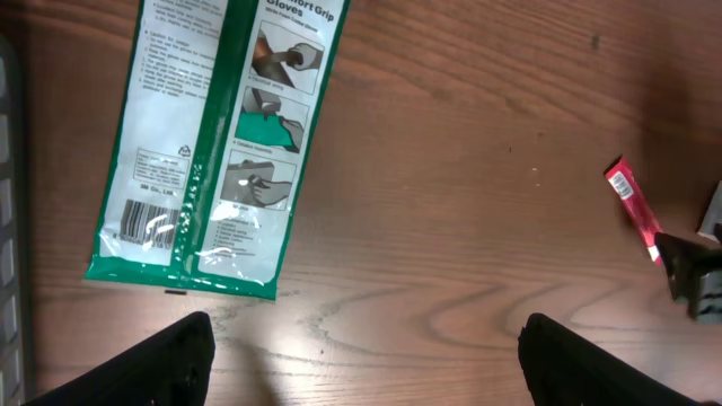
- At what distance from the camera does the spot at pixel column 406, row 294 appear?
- approx. 0.362 meters
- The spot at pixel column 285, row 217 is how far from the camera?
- approx. 0.298 meters
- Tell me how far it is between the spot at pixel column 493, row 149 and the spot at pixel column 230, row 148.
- approx. 0.242 meters
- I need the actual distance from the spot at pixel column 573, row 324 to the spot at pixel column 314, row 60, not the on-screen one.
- approx. 0.419 meters
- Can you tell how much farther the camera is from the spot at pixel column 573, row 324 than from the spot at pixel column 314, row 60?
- approx. 0.158 meters
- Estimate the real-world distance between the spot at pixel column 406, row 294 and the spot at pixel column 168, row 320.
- approx. 0.212 meters
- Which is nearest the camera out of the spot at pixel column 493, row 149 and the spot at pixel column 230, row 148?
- the spot at pixel column 230, row 148
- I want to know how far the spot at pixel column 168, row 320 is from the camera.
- approx. 0.299 meters
